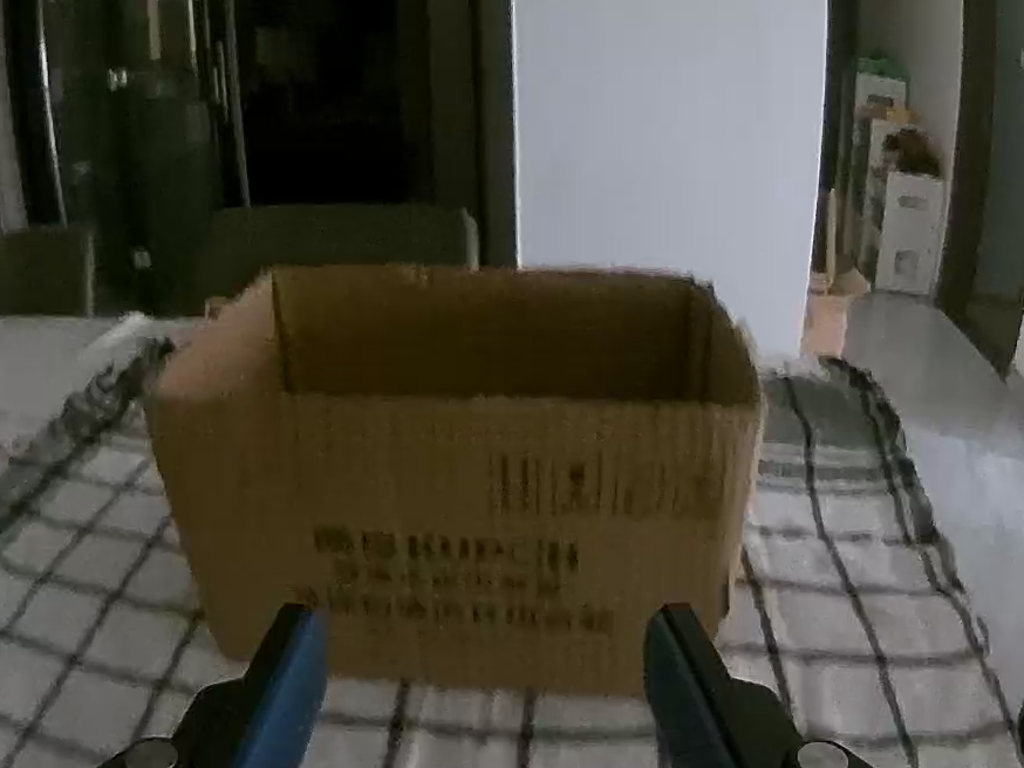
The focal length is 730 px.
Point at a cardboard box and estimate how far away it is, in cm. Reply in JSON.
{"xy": [490, 470], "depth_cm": 24.9}
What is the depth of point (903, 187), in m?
2.859
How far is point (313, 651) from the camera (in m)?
0.107
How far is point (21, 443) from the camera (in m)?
0.535
